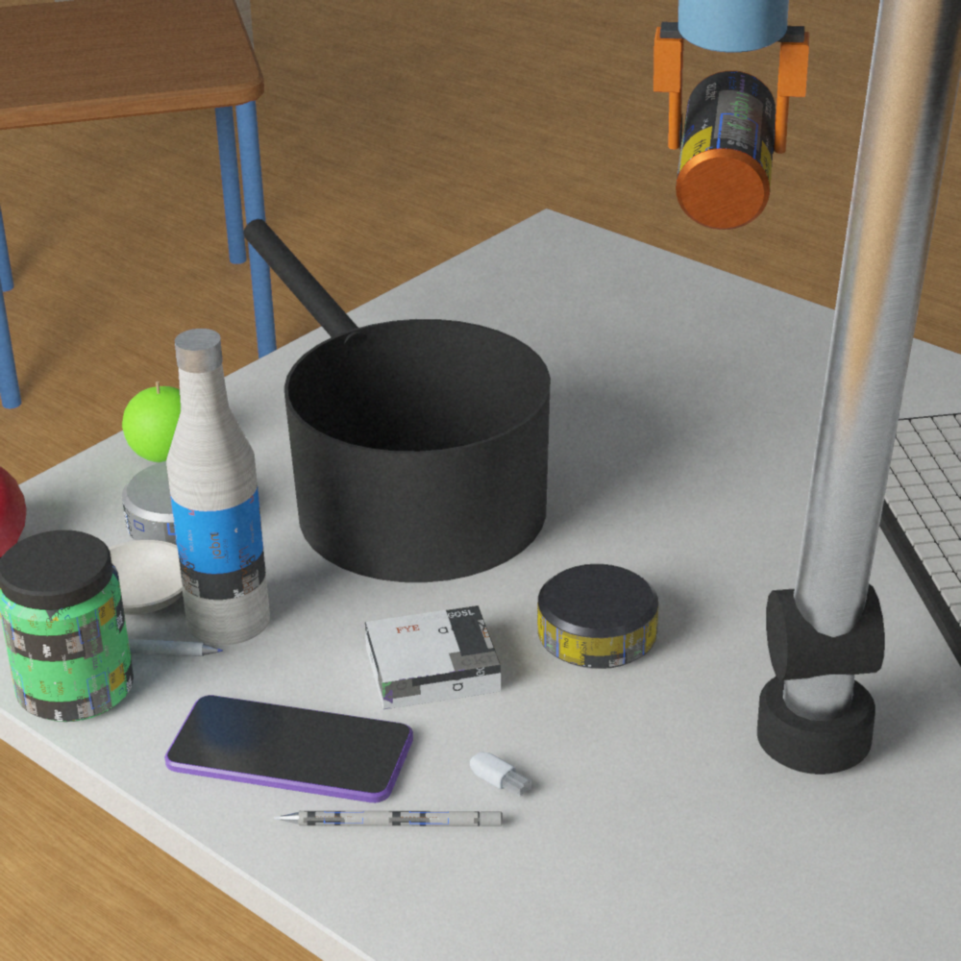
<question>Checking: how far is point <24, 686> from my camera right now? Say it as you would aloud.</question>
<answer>One hundred thirty-one centimetres.</answer>
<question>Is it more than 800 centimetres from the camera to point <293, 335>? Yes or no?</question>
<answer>No.</answer>
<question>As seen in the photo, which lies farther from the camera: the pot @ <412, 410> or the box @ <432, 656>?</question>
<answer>The pot.</answer>
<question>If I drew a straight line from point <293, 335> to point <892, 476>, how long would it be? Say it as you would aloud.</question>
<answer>One hundred sixty-four centimetres.</answer>
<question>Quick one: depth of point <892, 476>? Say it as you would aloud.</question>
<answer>One hundred fifty-three centimetres.</answer>
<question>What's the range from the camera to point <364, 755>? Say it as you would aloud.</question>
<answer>One hundred twenty-seven centimetres.</answer>
